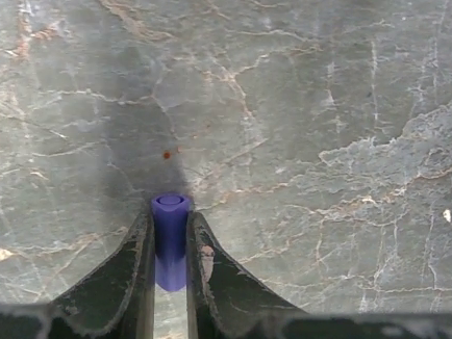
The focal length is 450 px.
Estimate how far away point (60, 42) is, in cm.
12.9
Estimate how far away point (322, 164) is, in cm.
15.5
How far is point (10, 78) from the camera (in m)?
0.130
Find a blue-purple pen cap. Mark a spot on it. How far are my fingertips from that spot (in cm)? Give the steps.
Where the fingertips would meet: pixel (170, 224), depth ≈ 14.9 cm
Blue-purple pen cap: pixel (170, 229), depth ≈ 14.0 cm
Forward = object depth − fingertip depth = 14.0 − 14.9 = -0.9 cm
Right of the fingertips ≈ 0.0 cm
Down from the fingertips ≈ 0.1 cm
Total distance = √(forward² + right² + down²) = √((-0.9)² + 0.0² + 0.1²) = 0.9 cm
